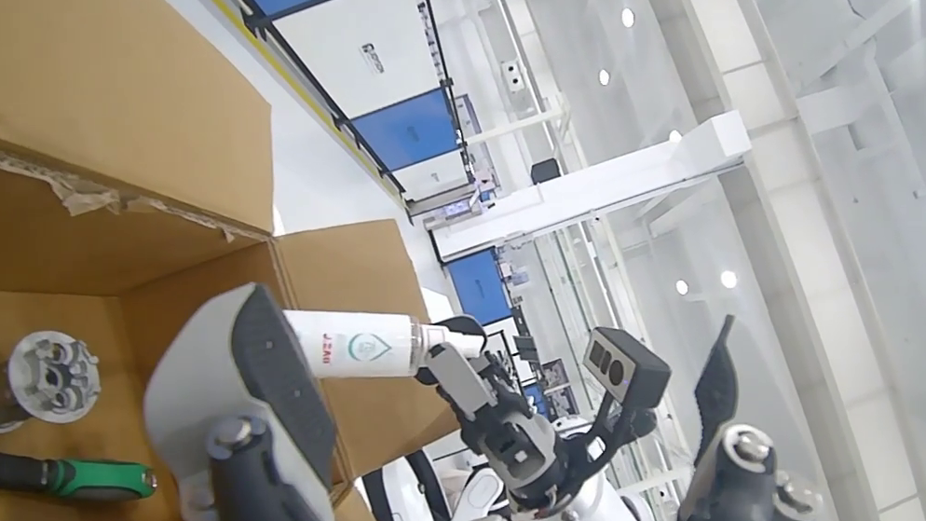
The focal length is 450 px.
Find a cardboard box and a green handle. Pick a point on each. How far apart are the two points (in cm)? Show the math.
Cardboard box: pixel (82, 161), depth ≈ 20.4 cm
Green handle: pixel (69, 479), depth ≈ 27.4 cm
Difference in the image plane ≈ 20.2 cm
Depth difference = 27.4 - 20.4 = 7.0 cm
Straight-line distance = sqrt(difference in the image plane^2 + depth difference^2) = sqrt(20.2^2 + 7.0^2) = 21.4 cm
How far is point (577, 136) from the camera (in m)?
7.20
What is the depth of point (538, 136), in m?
7.18
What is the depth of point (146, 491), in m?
0.33
